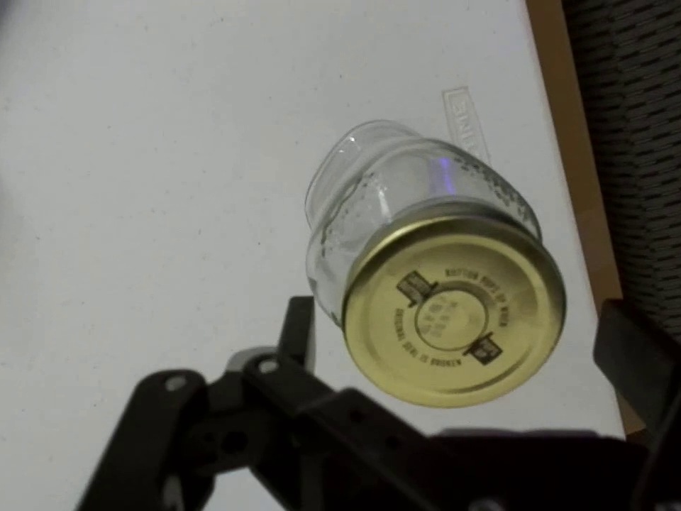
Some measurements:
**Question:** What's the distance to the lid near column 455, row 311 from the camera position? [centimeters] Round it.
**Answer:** about 15 cm

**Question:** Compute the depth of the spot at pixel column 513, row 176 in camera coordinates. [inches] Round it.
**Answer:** about 13 in

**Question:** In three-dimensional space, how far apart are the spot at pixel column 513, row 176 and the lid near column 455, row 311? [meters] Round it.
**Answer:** about 0.20 m

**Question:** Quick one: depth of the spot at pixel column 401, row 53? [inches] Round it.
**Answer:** about 12 in

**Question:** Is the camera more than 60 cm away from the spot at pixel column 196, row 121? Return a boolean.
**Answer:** false

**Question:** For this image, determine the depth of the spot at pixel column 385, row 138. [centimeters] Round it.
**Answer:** about 28 cm

